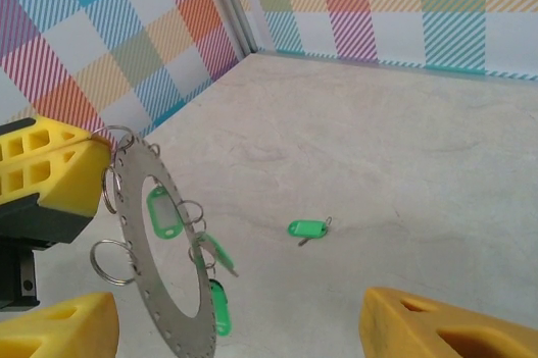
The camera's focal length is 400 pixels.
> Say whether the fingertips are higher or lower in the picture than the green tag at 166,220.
Lower.
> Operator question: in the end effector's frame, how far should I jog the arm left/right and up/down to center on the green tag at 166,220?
Left by 0.036 m and down by 0.048 m.
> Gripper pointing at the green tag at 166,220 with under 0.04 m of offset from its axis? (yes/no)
No.
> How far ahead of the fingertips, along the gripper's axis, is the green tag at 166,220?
Approximately 0.107 m.
